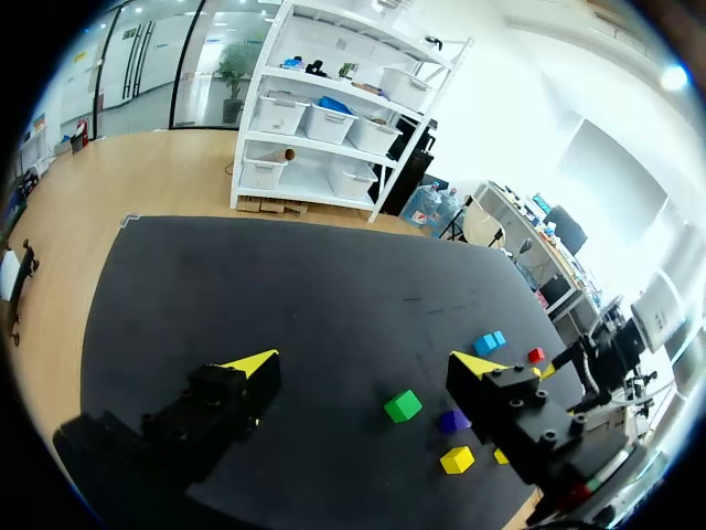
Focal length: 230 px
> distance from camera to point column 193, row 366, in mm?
approximately 196 mm
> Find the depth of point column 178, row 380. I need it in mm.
approximately 174 mm
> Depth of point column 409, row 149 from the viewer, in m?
approximately 1.510 m
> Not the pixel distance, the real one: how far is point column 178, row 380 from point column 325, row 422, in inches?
approximately 7.0 in
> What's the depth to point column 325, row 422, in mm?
approximately 223 mm
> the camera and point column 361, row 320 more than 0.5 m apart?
nope
